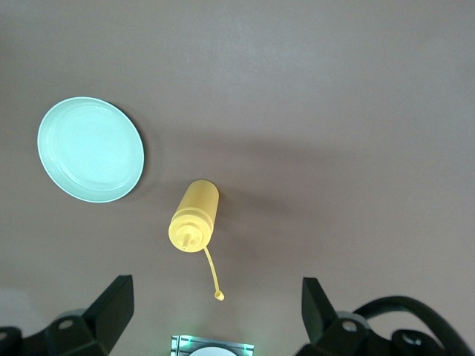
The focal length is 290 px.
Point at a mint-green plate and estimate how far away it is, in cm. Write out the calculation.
Location: (90, 144)
Opposite edges: (38, 149), (143, 149)
Apparent span = 143 - 38 = 105 px
Physical span ≈ 19.8 cm
Depth = focal length * physical span / apparent span = 290 * 19.8 / 105 = 54.7 cm
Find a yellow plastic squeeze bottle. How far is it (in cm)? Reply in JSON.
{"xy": [191, 225], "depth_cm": 40.3}
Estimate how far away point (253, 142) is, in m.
0.53
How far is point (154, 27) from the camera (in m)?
0.48
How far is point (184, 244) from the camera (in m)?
0.41
